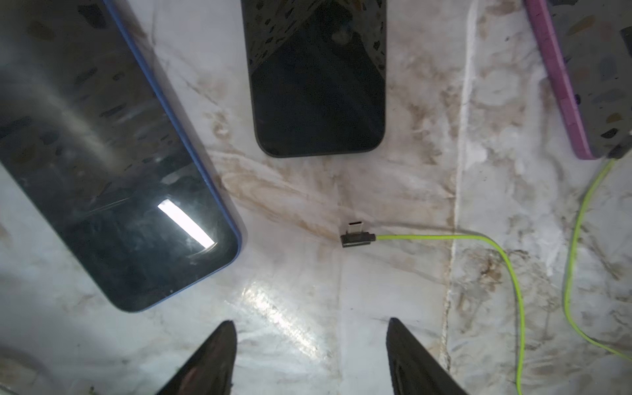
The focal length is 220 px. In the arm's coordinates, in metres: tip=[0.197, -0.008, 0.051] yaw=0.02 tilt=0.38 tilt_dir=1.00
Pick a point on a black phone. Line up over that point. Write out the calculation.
Black phone: pixel (314, 43)
Where the gripper would land: (297, 283)
Offset right in the picture ≈ 0.009 m
Offset up in the picture ≈ 0.122 m
Picture right, in the arm's axes = (cos(yaw), sin(yaw)) = (cos(0.02), sin(0.02)) = (1.000, 0.020)
Picture up, in the arm's axes = (-sin(yaw), cos(yaw)) = (-0.020, 1.000)
Move = offset right * picture right + offset up * picture up = 0.009 * (1.000, 0.020) + 0.122 * (-0.020, 1.000) = (0.007, 0.122) m
Goal = tip + move = (0.197, -0.008) + (0.007, 0.122) = (0.204, 0.114) m
Length of the move = sqrt(0.007^2 + 0.122^2) = 0.122 m
Lined up already (within 0.02 m)? 0.122 >= 0.02, so no
